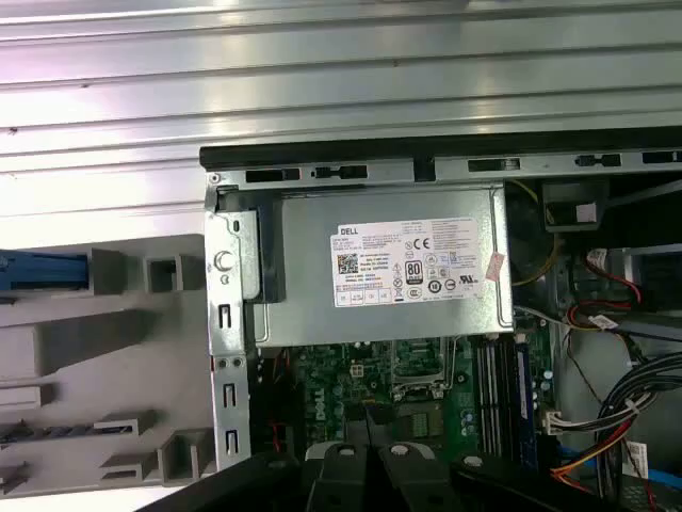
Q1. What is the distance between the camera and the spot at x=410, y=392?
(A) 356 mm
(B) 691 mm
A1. (A)

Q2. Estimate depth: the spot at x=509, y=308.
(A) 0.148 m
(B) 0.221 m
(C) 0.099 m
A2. (B)

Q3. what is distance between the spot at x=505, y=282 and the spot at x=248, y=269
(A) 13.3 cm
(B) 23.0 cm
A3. (A)

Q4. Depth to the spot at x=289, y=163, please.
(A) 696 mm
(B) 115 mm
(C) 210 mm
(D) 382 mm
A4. (C)

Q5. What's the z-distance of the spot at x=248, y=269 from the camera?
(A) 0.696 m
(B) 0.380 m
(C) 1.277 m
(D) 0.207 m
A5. (D)

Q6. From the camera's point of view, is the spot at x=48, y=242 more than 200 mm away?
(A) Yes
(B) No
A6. (A)

